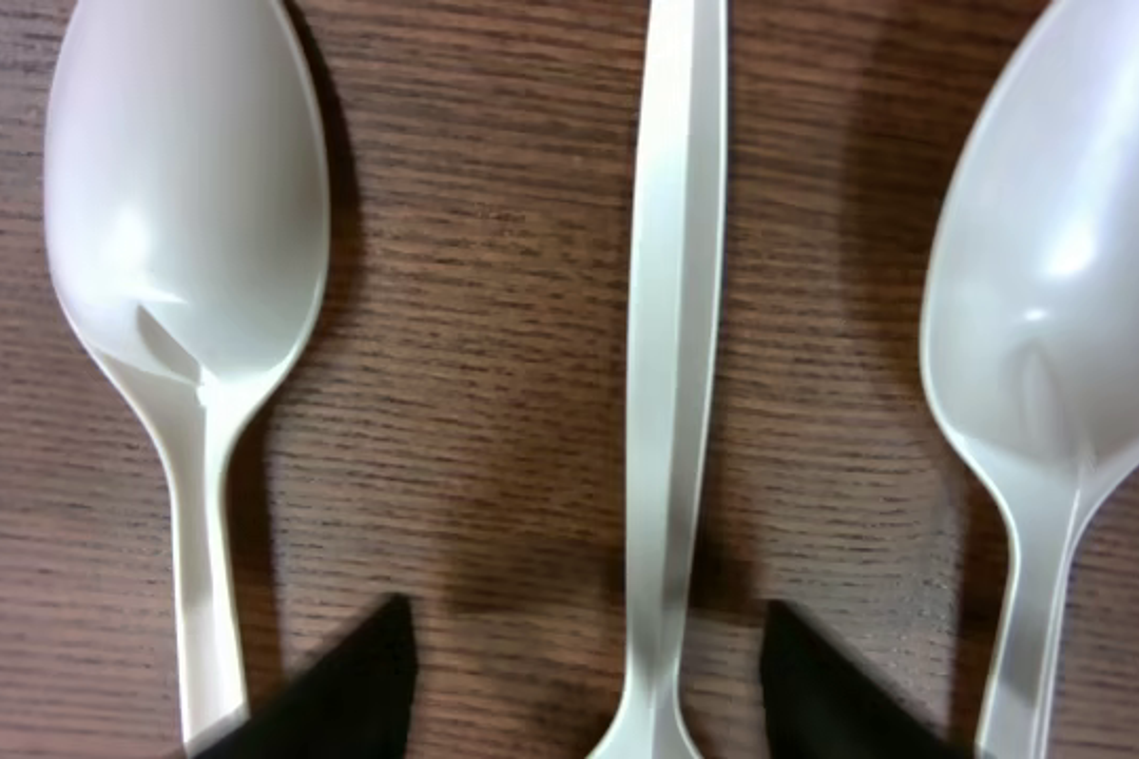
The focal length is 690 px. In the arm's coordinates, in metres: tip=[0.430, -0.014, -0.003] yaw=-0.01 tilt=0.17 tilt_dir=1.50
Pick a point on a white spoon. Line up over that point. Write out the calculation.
White spoon: pixel (1095, 283)
Where the gripper would land: (584, 596)
Gap right in the picture ≈ 0.057 m
Gap up in the picture ≈ 0.049 m
Picture right, in the arm's axes = (cos(yaw), sin(yaw)) = (cos(-0.01), sin(-0.01)) = (1.000, -0.010)
Picture up, in the arm's axes = (-sin(yaw), cos(yaw)) = (0.010, 1.000)
Move = gap right · picture right + gap up · picture up = 0.057 · (1.000, -0.010) + 0.049 · (0.010, 1.000) = (0.057, 0.048) m
Goal = tip + move = (0.430, -0.014) + (0.057, 0.048) = (0.487, 0.034) m
Length of the move = √(0.057² + 0.048²) = 0.075 m
Lined up before the move (within 0.02 m)? 0.075 ≥ 0.02, so no
